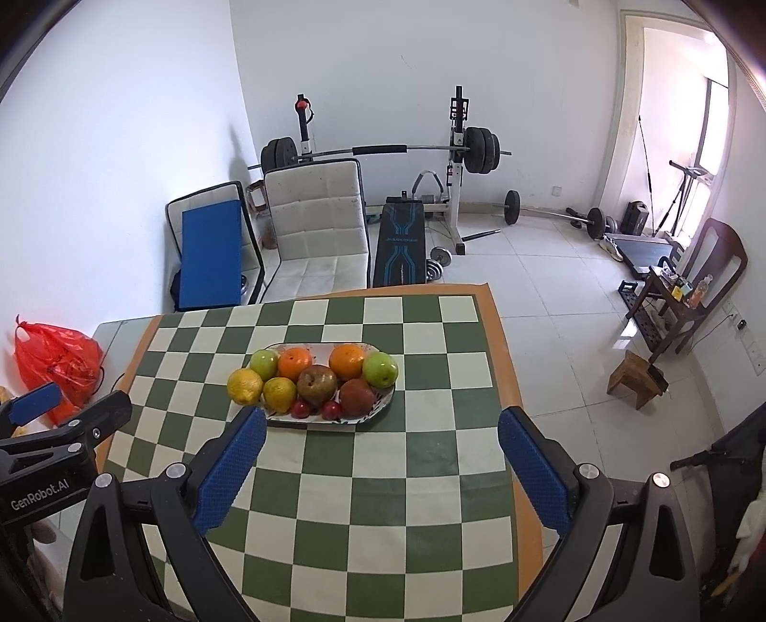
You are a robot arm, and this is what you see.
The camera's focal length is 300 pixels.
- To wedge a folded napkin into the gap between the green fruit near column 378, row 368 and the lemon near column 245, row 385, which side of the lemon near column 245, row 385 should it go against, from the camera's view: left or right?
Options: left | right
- right
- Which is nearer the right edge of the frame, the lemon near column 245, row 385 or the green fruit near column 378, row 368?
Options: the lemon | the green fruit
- the green fruit
